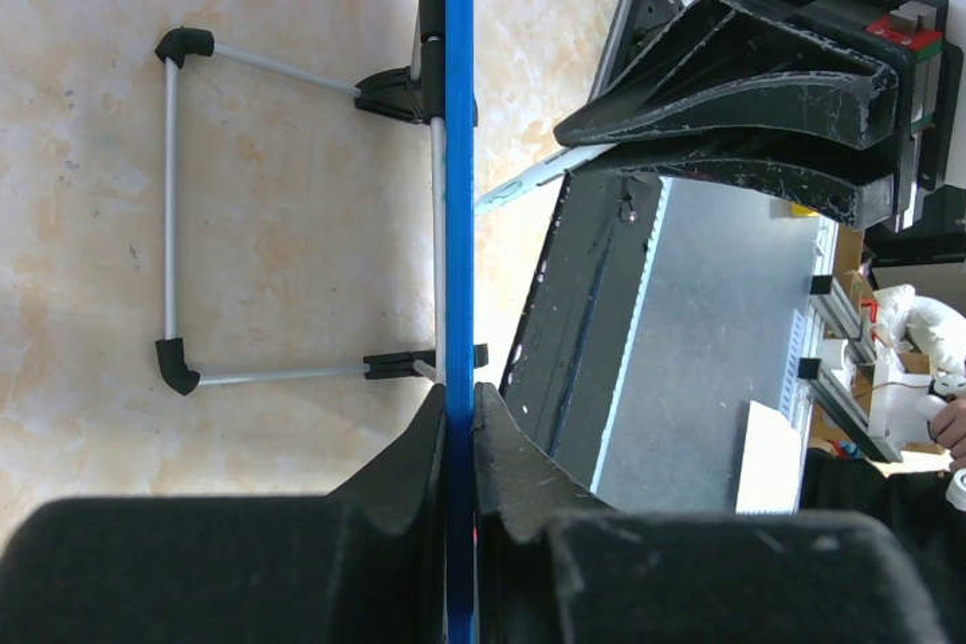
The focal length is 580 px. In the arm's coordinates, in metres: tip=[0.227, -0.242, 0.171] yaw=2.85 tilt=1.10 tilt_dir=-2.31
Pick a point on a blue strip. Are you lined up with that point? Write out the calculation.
Blue strip: at (459, 348)
Going straight down, the gripper lands at: (242, 378)
Offset right in the image ≈ -0.020 m (measured parallel to the ground, though from here the point appears right of the landing spot)
Offset up in the image ≈ 0.013 m
Image right, in the arm's axes = (cos(yaw), sin(yaw)) = (cos(2.85), sin(2.85)) = (-0.958, 0.287)
Image up, in the arm's axes = (-sin(yaw), cos(yaw)) = (-0.287, -0.958)
Move = offset right × image right + offset up × image up = -0.020 × (-0.958, 0.287) + 0.013 × (-0.287, -0.958) = (0.015, -0.018) m
Target = tip + move = (0.227, -0.242) + (0.015, -0.018) = (0.242, -0.260) m
Length of the move = √(0.015² + (-0.018)²) = 0.023 m
Lined up (within 0.02 m)? 0.023 ≥ 0.02, so no
